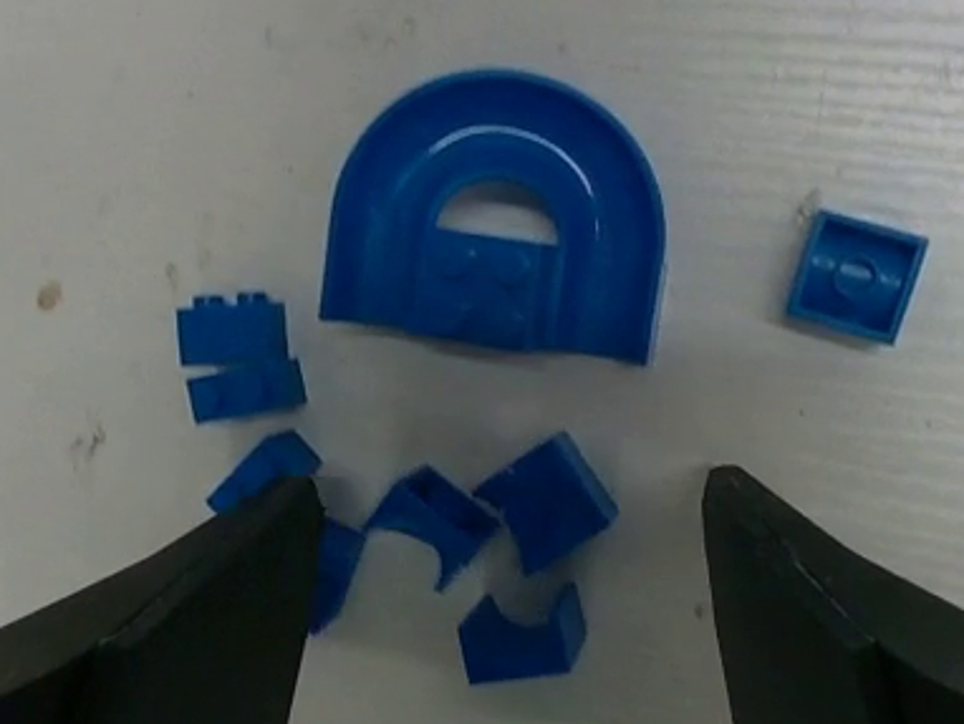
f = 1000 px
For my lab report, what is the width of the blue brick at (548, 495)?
16 millimetres
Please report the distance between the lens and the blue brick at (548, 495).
153 millimetres
